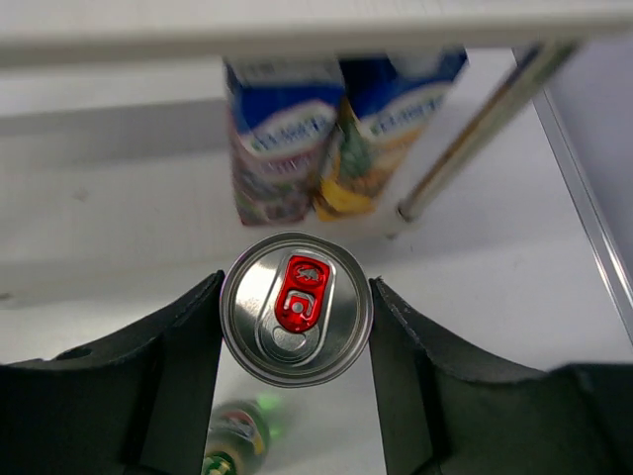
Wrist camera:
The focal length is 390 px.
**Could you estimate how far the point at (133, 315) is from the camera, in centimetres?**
43.1 centimetres

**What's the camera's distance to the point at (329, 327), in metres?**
0.130 metres

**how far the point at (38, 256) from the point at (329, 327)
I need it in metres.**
0.370 metres

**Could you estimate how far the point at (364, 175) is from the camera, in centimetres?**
32.7 centimetres

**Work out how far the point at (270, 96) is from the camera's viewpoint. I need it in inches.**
8.5 inches

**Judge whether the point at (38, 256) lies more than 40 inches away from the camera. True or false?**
False

